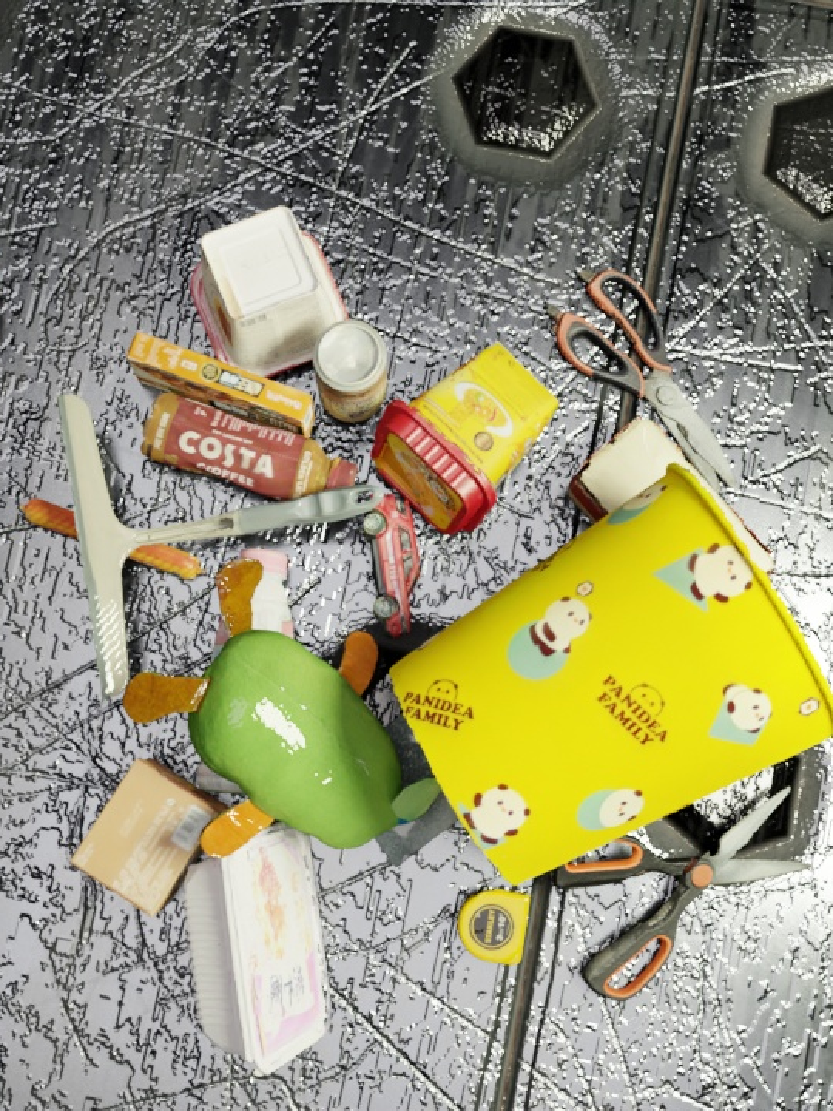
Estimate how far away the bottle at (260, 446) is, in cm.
117.0
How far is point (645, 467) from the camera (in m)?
1.12
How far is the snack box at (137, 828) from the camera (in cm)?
111.0
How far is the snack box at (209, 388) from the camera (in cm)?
116.9
